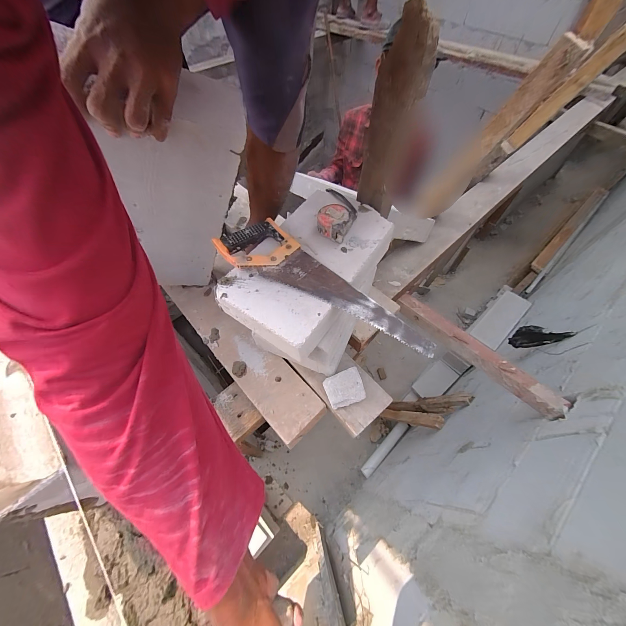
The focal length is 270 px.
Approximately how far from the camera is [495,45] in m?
1.766

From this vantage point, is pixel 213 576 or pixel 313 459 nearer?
pixel 213 576

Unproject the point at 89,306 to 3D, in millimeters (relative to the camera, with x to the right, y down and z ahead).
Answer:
(-132, -4, 156)

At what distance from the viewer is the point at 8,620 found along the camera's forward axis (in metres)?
0.958

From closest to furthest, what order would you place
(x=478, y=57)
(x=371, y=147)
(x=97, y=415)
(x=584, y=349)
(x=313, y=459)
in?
1. (x=97, y=415)
2. (x=371, y=147)
3. (x=584, y=349)
4. (x=478, y=57)
5. (x=313, y=459)

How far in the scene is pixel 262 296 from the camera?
45.4 cm

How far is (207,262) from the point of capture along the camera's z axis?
602 mm

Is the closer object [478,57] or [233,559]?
[233,559]

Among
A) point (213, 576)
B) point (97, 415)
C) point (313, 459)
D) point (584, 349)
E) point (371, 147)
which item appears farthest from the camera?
point (313, 459)

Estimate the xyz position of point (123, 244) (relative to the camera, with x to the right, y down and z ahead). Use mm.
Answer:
(-123, -44, 173)

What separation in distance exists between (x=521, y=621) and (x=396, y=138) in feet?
2.373

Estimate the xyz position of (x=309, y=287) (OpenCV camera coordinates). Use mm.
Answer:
(-6, -45, 459)

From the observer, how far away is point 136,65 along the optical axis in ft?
0.851

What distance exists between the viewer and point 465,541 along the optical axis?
0.582 m

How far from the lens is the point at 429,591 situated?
1.815ft

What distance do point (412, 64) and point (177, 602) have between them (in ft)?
2.594

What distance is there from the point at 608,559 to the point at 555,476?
0.204 m

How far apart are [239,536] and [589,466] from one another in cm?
59.4

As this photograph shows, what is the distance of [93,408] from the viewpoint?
0.583ft

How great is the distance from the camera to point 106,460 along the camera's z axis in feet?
0.598

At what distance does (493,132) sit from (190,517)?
0.926 m

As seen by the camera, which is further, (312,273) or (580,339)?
(580,339)

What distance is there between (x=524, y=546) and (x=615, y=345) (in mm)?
589
